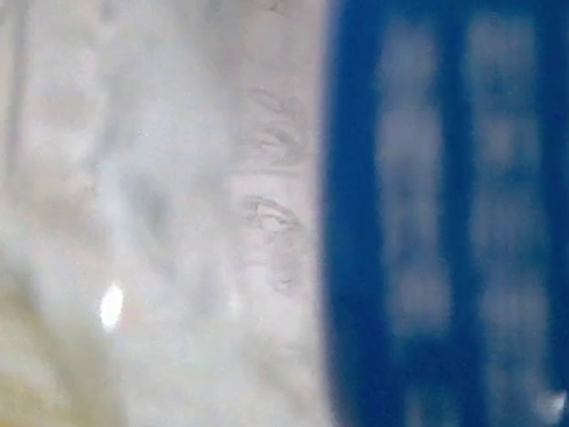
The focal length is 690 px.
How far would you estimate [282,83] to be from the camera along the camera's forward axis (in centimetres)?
10.7

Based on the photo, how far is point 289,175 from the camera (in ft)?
0.40

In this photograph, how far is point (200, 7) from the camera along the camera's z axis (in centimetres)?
10.5

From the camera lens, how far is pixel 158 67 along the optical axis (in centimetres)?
12.2

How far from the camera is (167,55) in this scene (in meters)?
0.12

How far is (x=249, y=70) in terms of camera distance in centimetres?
11.0

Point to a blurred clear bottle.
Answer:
(125, 154)

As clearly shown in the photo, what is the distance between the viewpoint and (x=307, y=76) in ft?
0.34

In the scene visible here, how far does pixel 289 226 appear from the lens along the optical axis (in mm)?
134
